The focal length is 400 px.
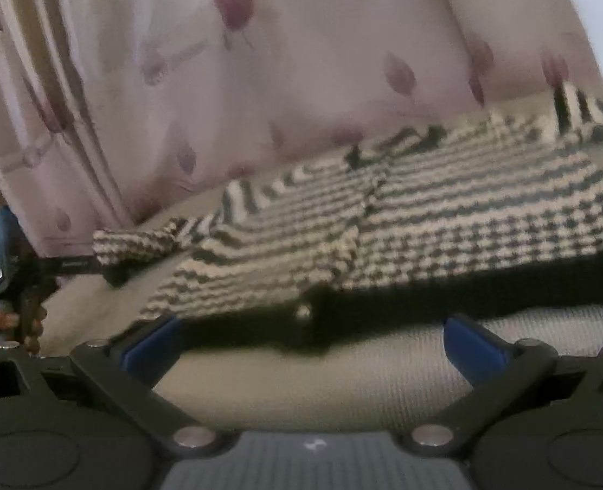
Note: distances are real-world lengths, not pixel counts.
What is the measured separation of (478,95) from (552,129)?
31.5cm

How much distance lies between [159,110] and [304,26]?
1.189 ft

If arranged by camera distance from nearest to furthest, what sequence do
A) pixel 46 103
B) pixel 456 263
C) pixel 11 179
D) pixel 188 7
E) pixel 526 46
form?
1. pixel 456 263
2. pixel 526 46
3. pixel 188 7
4. pixel 46 103
5. pixel 11 179

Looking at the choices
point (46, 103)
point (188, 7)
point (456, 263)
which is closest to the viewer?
point (456, 263)

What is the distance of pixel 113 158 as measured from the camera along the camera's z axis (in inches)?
33.02

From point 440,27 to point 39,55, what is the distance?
2.840 ft

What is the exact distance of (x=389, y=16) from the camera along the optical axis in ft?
1.966

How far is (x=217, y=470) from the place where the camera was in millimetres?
50

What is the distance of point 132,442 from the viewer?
0.176 feet

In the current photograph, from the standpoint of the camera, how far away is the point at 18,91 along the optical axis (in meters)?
0.800

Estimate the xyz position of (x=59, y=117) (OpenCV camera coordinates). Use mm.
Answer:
(-565, -285, 786)

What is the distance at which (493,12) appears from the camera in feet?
1.714

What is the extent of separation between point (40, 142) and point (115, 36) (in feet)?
1.162

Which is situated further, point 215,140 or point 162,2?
point 215,140

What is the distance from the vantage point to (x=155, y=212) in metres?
0.938

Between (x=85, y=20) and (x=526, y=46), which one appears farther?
(x=85, y=20)

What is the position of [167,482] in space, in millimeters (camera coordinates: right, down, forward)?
(-19, 33, 47)

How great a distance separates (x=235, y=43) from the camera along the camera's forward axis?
68.1 cm

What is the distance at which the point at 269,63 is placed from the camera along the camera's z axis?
2.250 ft

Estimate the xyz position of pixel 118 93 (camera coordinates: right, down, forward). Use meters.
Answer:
(-0.397, -0.320, 0.766)

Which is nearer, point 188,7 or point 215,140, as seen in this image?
point 188,7

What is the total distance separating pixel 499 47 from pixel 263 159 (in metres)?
0.499
